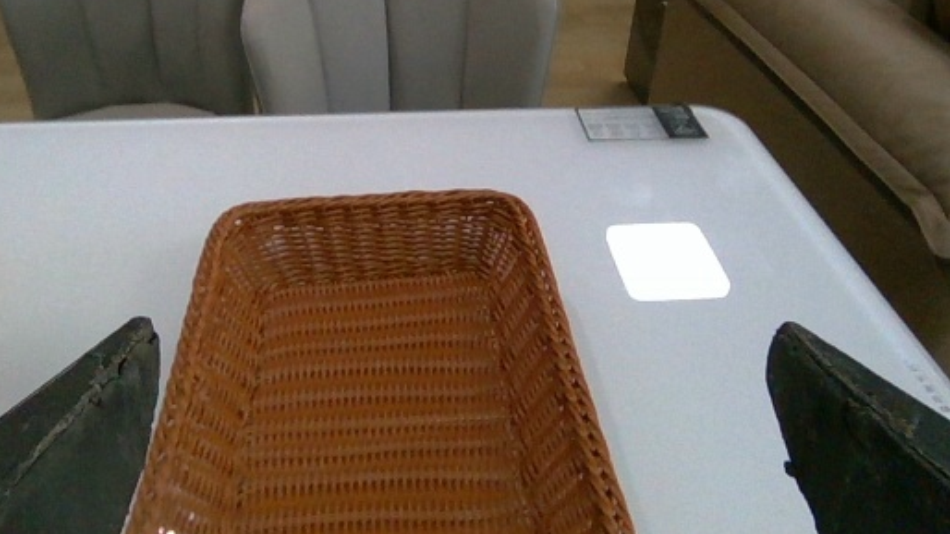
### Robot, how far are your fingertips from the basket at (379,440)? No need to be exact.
15 inches.

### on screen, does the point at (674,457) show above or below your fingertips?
Below.

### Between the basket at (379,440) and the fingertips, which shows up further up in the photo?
The fingertips.

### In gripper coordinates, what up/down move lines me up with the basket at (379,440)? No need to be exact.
Down 12 inches.

